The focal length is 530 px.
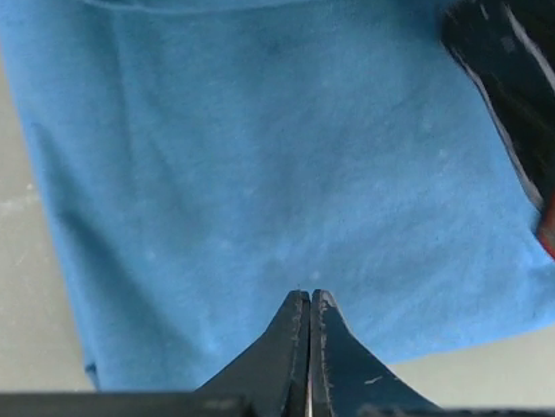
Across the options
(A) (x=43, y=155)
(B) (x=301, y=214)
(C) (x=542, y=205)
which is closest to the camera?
(C) (x=542, y=205)

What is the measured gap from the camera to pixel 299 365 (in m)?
0.090

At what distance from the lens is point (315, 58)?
159 mm

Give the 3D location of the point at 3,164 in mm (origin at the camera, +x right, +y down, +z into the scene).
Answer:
(-79, -12, 156)

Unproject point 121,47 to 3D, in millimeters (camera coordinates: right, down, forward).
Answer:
(-42, -44, 147)

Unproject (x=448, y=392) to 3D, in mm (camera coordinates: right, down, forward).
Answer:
(68, 73, 200)

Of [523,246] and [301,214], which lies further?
[523,246]

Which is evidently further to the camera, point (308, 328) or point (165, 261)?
point (165, 261)

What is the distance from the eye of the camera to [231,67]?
0.507ft

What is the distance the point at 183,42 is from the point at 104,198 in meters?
0.049

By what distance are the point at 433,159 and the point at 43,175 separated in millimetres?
117

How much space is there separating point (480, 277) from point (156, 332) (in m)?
0.113

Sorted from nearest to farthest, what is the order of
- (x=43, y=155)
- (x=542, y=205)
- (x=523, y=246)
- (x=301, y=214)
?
(x=542, y=205) → (x=43, y=155) → (x=301, y=214) → (x=523, y=246)

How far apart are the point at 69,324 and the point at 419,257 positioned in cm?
11.6

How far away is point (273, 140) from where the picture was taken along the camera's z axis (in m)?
0.160

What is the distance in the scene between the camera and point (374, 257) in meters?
0.171

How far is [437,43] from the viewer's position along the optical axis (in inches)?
6.49

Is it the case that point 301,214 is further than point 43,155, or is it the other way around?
point 301,214

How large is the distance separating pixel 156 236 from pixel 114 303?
23mm

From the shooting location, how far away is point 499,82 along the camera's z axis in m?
0.139

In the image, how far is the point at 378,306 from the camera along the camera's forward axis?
6.84 inches

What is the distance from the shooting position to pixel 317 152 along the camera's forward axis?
163 mm

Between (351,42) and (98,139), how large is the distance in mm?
79
